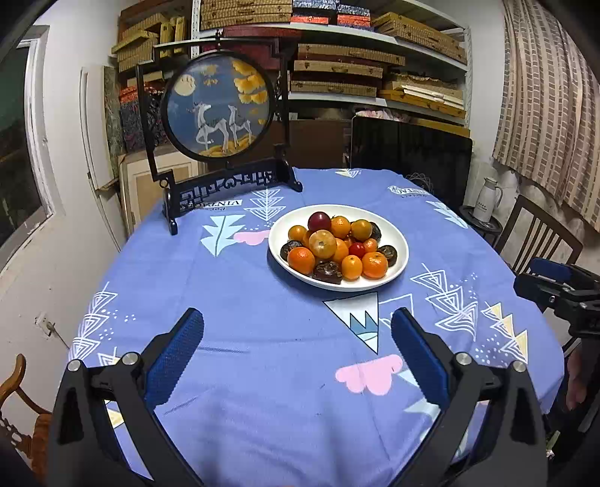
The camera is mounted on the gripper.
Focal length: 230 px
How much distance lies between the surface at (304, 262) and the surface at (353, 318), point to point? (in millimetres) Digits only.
111
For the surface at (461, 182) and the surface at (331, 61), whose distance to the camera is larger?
surface at (461, 182)
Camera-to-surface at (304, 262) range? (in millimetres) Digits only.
348
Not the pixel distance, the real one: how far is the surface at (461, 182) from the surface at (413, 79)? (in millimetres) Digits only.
854
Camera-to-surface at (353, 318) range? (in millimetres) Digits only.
313
